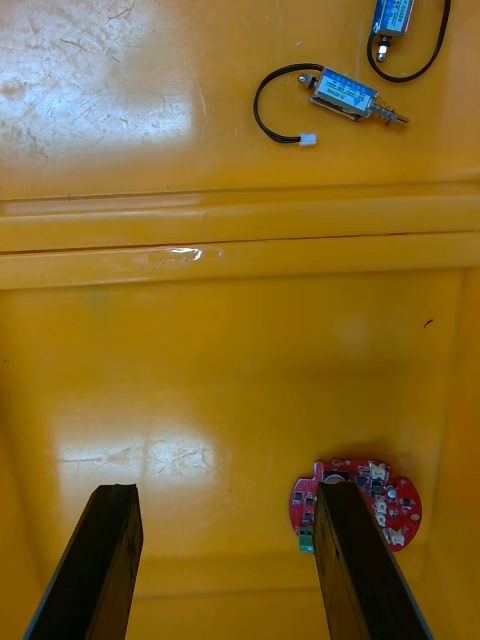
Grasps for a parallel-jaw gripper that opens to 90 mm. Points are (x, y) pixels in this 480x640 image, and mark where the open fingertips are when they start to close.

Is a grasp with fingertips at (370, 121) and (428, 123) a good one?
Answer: No

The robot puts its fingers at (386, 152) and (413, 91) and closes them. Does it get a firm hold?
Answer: Yes

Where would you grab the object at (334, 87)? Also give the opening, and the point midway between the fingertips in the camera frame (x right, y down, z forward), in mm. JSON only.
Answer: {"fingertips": [[339, 137], [366, 67]], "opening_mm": 36, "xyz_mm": [64, -108, 203]}

